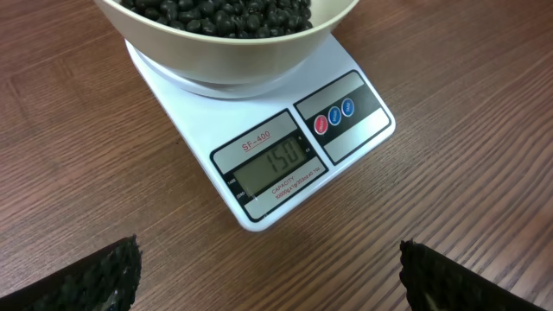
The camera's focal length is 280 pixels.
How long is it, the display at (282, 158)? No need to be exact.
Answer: 5 cm.
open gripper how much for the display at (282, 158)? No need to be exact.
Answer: 2 cm.
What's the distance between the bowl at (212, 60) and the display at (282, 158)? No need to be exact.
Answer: 9 cm.
